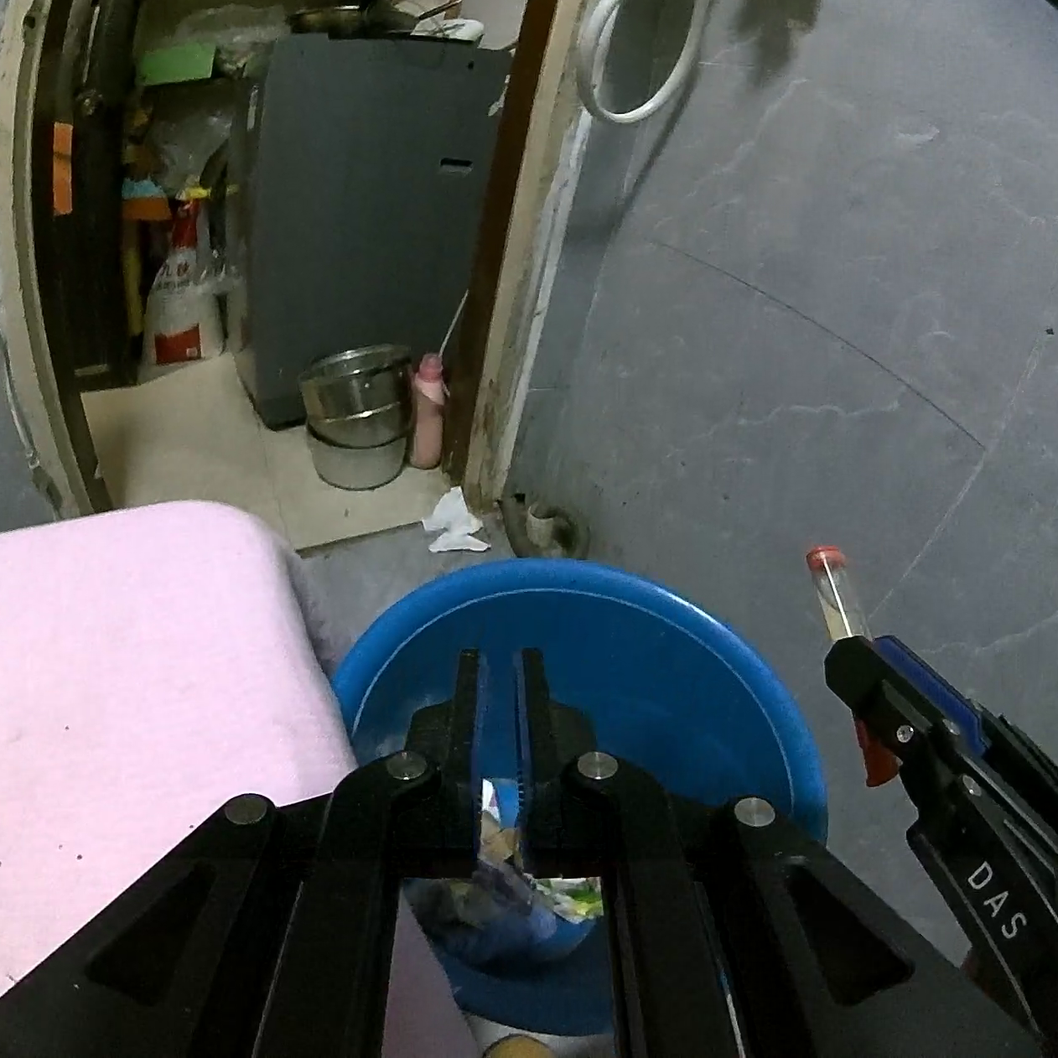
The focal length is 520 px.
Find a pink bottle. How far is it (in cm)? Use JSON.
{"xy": [428, 412], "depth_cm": 96.4}
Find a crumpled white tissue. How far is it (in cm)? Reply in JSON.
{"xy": [452, 522], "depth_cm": 94.8}
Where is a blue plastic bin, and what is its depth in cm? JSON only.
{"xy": [657, 630], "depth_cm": 32.0}
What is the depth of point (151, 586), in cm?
17.1
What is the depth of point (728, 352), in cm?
56.9
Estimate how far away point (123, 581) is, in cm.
17.0
